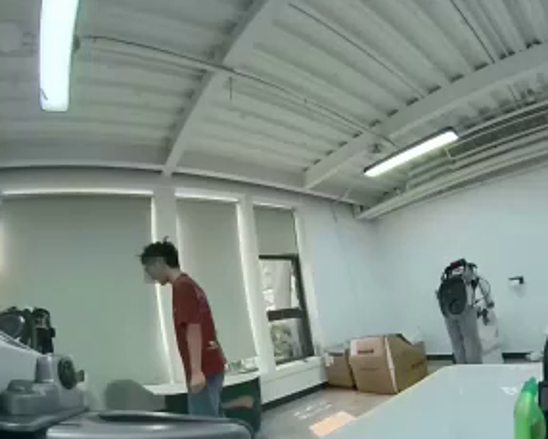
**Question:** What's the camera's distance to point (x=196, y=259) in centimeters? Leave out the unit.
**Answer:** 325

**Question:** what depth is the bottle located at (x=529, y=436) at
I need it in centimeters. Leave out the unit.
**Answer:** 26

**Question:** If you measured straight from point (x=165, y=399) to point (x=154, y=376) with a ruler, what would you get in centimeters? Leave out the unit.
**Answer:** 96

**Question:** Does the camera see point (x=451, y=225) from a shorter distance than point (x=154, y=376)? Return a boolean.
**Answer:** False

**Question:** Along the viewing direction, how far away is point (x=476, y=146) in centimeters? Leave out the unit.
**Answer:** 271

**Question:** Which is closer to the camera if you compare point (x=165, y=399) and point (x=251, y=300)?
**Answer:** point (x=165, y=399)

